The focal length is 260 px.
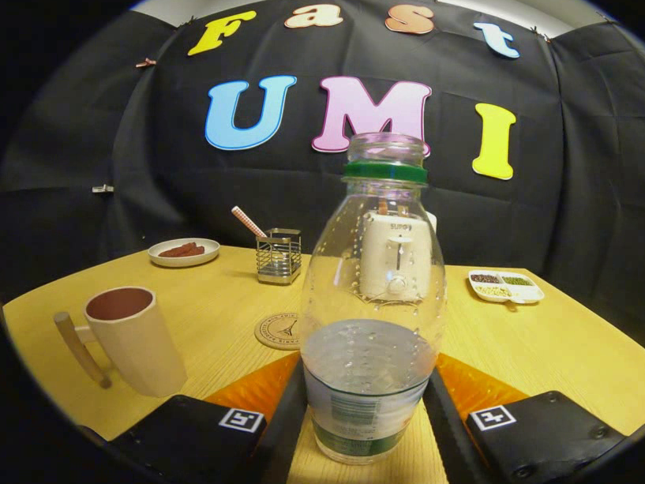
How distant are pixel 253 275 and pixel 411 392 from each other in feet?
1.50

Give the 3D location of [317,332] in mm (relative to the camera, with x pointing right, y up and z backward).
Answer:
(-3, -40, -96)

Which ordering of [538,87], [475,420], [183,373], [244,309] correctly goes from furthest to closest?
[538,87] > [244,309] > [183,373] > [475,420]

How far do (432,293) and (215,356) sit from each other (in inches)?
10.08

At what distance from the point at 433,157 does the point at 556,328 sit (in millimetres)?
591

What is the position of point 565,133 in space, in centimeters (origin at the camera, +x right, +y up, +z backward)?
(82.6, 46.1, -52.2)

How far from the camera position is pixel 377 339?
8.7 cm

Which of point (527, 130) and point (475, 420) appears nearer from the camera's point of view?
point (475, 420)

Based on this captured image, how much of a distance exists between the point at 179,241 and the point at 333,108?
0.63 metres

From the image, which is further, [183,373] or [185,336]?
[185,336]

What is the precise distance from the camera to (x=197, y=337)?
0.28 metres

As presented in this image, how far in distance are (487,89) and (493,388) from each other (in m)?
0.93

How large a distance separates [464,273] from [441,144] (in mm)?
428

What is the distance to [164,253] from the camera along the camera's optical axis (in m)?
0.58

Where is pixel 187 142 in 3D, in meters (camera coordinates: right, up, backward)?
(-0.504, 0.403, -0.779)

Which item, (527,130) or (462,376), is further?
(527,130)

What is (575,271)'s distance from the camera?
0.55 metres

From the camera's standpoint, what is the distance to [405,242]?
8.6 cm

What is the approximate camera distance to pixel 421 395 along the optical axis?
0.10m

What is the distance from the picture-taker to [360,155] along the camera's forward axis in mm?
92

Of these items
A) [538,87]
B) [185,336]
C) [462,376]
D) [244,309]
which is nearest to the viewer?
[462,376]

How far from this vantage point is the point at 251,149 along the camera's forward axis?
73.7 centimetres

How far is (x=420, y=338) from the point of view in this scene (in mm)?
88
